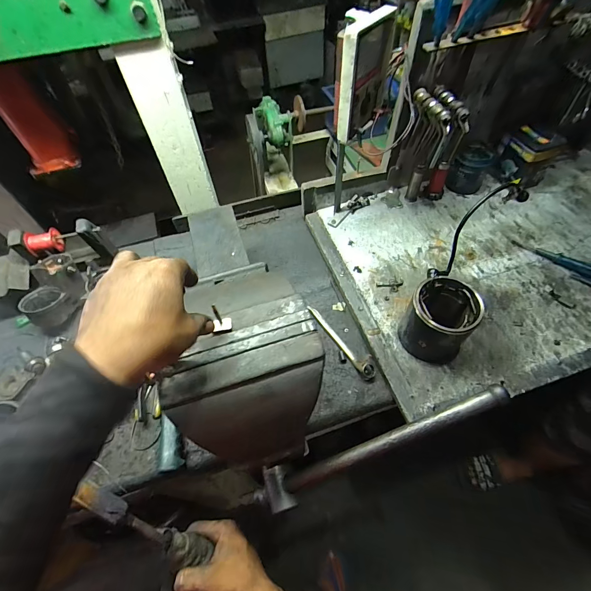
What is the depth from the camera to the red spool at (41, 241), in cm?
72.4
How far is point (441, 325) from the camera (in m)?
0.531
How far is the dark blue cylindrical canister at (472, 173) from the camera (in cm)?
85.7
